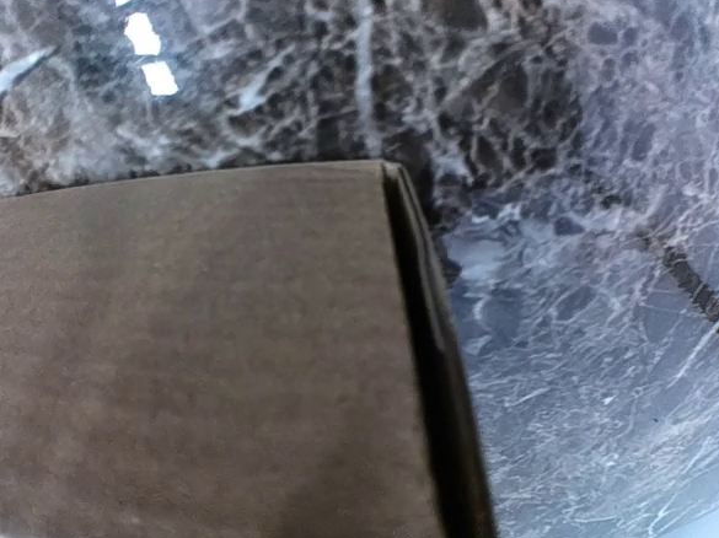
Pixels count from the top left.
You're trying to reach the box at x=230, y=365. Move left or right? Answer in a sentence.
The box at x=230, y=365 lies to the gripper's left.
